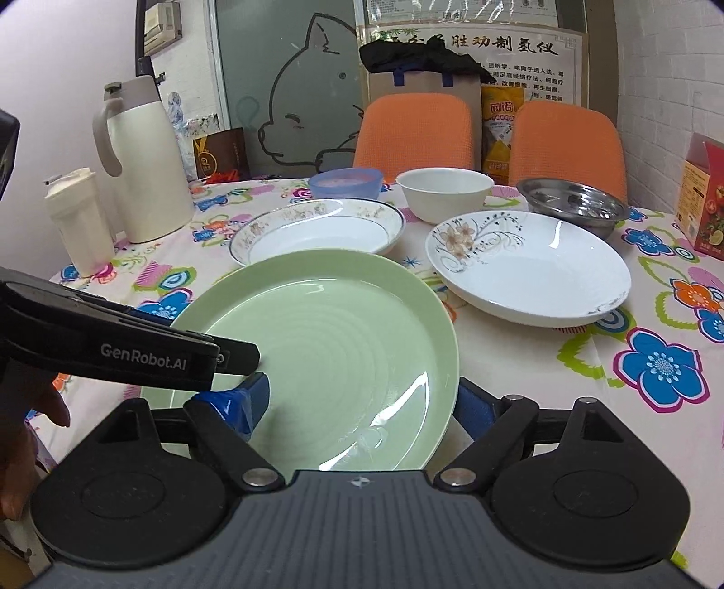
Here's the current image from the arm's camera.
Between the flower sprig at <459, 240> and pixel <323, 273>, the one closer to the camera is pixel <323, 273>.
Looking through the camera, pixel <489, 118> is about 1.065 meters away.
The camera sees pixel <232, 349> at a depth of 0.140 meters.
Looking through the camera, pixel <97, 158> is about 0.497 meters away.
Between pixel <116, 195> and pixel <417, 391>, the lens is nearest to pixel <417, 391>.
From where the picture was taken, pixel <391, 25> is about 1.050 meters away.
